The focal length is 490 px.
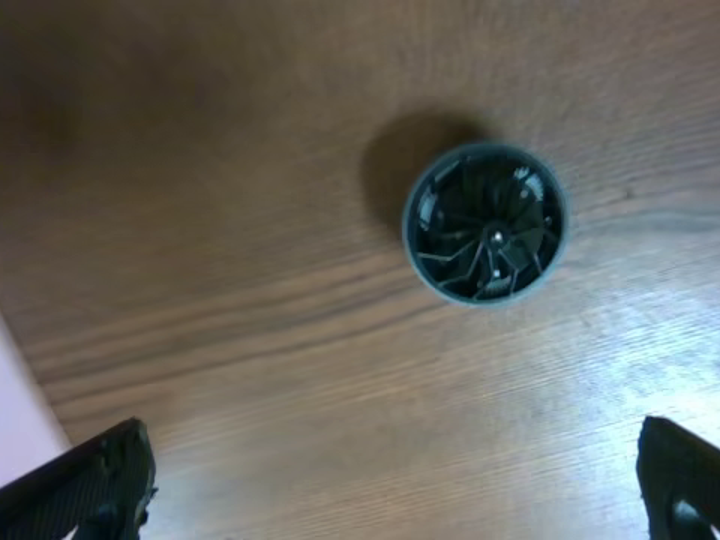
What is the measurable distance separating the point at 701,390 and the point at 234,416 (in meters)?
0.186

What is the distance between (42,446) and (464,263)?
19.0 centimetres

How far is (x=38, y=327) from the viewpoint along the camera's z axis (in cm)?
19.5

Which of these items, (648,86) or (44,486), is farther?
(648,86)

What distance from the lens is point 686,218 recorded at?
168mm

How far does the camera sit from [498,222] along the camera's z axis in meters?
0.144

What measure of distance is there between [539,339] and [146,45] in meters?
0.174

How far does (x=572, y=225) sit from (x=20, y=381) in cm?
22.3

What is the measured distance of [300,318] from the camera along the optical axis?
0.186 metres

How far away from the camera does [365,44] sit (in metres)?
0.160

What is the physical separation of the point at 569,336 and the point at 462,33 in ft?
0.380

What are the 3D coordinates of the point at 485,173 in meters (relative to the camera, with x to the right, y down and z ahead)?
(0.038, -0.029, 0.146)

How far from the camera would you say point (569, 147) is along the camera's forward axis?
165mm

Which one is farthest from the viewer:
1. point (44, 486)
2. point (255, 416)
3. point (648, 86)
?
point (255, 416)

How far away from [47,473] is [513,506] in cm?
18.5

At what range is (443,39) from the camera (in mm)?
158

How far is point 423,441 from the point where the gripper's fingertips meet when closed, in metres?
0.111

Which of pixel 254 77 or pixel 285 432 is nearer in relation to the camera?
pixel 254 77

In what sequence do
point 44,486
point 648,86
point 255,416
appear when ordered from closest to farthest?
point 44,486 < point 648,86 < point 255,416

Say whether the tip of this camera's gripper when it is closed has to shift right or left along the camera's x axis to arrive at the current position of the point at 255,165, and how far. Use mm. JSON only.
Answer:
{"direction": "left", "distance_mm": 41}

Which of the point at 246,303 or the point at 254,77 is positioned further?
the point at 246,303

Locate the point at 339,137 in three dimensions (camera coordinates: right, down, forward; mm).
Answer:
(-7, -46, 168)

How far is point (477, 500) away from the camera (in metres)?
0.203

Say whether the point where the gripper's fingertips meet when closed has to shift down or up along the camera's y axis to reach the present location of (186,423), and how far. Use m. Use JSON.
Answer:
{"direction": "down", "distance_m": 0.028}

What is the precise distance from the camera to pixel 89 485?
0.253 ft

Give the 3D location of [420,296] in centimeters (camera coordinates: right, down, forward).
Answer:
(2.3, 1.0, 18.1)

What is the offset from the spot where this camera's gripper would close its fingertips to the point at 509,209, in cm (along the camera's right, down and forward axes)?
(4.1, -5.3, 5.0)
